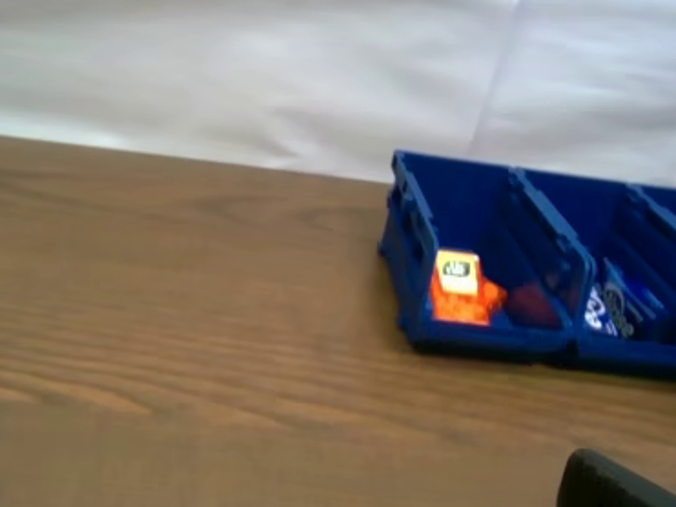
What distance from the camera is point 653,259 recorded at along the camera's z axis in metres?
0.469

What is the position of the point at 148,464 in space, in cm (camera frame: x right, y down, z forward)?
(-9.5, 10.6, 28.4)

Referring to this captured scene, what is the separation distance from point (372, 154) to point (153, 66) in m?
0.228

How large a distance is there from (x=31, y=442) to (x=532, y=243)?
34.4 cm

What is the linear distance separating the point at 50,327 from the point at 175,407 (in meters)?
0.104

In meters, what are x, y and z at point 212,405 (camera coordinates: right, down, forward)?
(-0.071, 0.086, 0.326)

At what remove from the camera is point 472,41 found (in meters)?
0.547

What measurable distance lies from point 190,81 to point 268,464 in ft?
1.265

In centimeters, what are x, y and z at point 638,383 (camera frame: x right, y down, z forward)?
(20.2, 8.9, 42.6)

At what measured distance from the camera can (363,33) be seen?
537 mm

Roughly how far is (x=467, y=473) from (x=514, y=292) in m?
0.159

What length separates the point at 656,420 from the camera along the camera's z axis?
0.396 meters

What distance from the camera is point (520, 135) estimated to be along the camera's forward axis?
0.599 metres

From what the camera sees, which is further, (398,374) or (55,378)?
(398,374)

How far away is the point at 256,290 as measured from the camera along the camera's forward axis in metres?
0.431

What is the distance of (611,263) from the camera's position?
514 mm

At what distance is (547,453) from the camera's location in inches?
13.87

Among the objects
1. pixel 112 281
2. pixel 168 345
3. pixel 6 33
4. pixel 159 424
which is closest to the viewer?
pixel 159 424

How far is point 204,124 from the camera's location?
22.68 inches

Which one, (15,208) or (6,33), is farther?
(6,33)

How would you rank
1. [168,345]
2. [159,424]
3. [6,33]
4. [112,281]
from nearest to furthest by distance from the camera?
[159,424], [168,345], [112,281], [6,33]

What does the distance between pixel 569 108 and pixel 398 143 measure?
16.1 cm

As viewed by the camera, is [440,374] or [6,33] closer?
[440,374]
